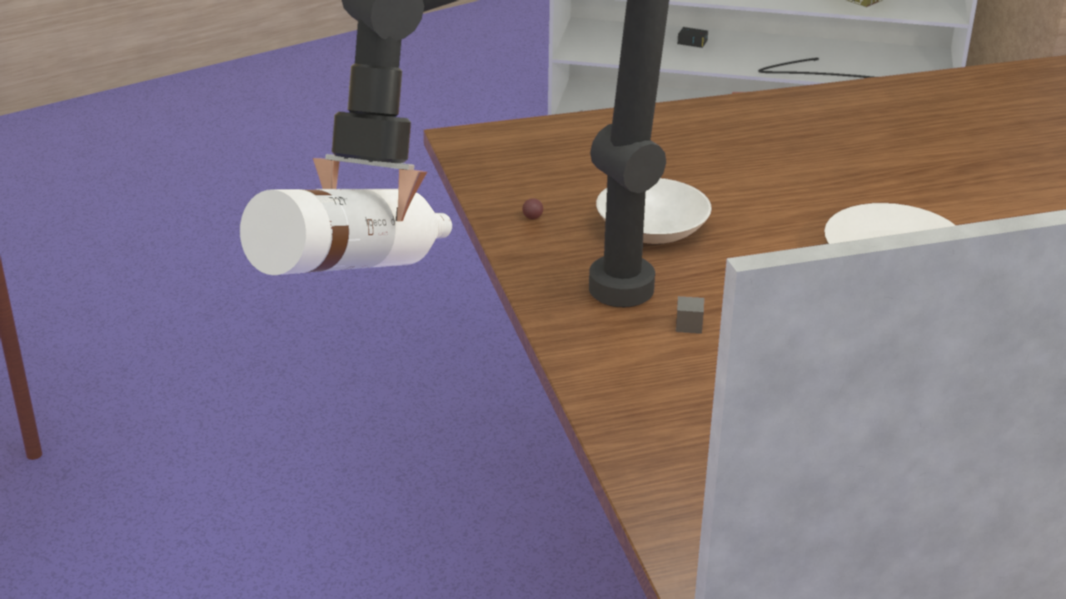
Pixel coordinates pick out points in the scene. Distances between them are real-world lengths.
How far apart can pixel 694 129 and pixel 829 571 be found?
1.144 meters

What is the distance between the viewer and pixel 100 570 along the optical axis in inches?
95.22

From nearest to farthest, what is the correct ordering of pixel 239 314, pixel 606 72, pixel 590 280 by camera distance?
pixel 590 280 → pixel 239 314 → pixel 606 72

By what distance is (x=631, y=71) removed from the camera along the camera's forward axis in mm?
1778

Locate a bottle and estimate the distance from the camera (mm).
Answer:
[336,230], 1565 mm

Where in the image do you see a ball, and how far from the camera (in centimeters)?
[532, 209], 210.3 centimeters

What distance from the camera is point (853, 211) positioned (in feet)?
6.920

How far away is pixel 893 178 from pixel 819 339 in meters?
1.108

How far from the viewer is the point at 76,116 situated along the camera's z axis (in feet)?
12.491

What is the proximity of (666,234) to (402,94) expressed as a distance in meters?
2.044

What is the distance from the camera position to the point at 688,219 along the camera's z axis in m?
2.108

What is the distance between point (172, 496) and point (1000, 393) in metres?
1.662

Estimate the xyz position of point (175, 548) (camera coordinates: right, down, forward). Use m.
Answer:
(-0.588, 0.410, 2.463)

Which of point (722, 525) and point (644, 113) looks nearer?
point (722, 525)

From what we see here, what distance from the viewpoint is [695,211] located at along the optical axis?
2.106 m

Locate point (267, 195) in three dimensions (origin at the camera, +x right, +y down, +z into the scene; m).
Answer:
(-0.273, -0.107, 1.544)

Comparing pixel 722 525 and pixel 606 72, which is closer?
pixel 722 525

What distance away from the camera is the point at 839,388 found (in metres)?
1.231

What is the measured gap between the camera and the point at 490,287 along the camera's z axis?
3148 millimetres
